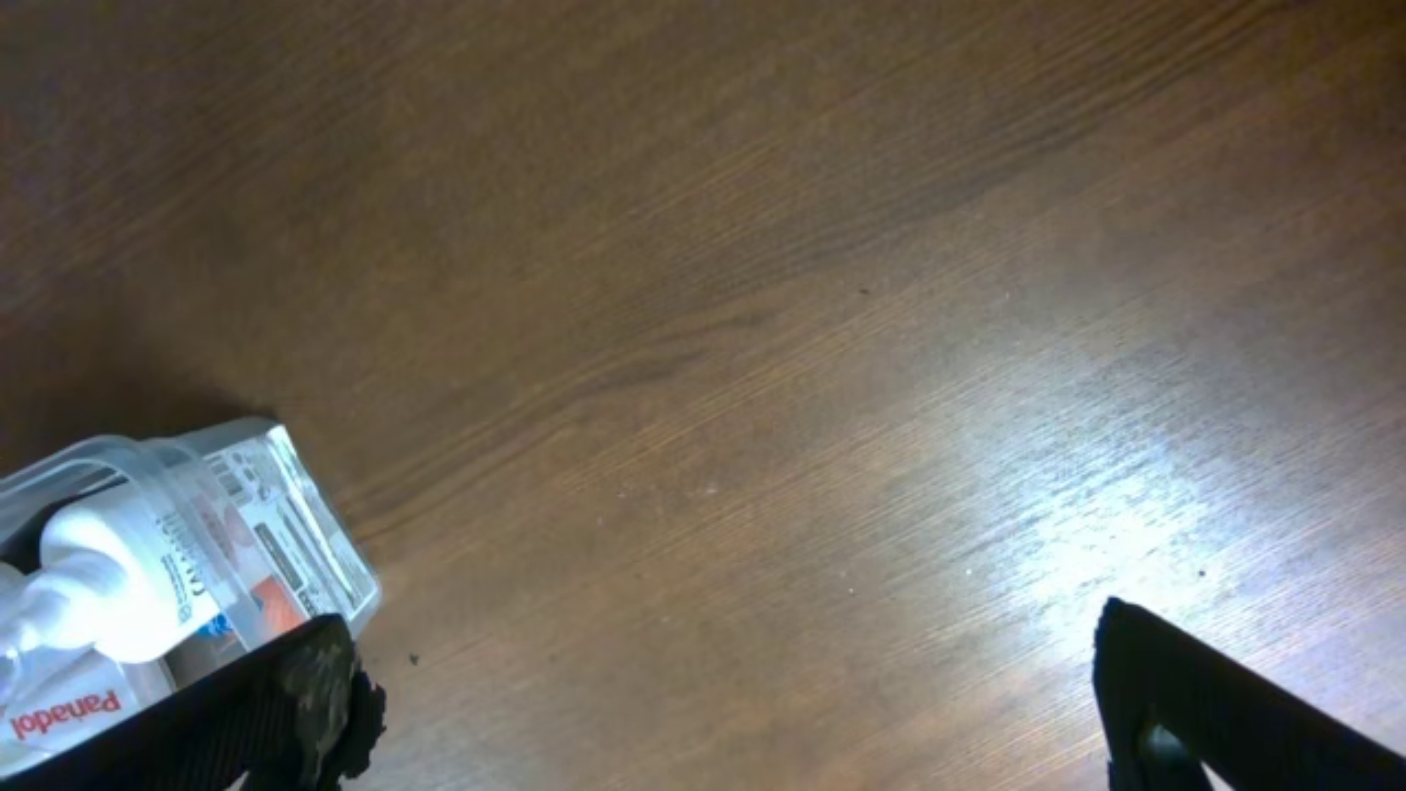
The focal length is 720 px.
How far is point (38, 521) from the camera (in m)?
0.268
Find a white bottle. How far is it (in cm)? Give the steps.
Location: (115, 596)
Edge pixels: (107, 655), (117, 486)
Apparent size = √((117 - 107)² + (655 - 486)²) = 169 px
Actual size ≈ 6.2 cm
Distance = focal length · actual size / apparent size = 720 · 6.2 / 169 = 26.4 cm
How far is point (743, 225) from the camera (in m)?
0.322
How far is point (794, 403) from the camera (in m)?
0.338
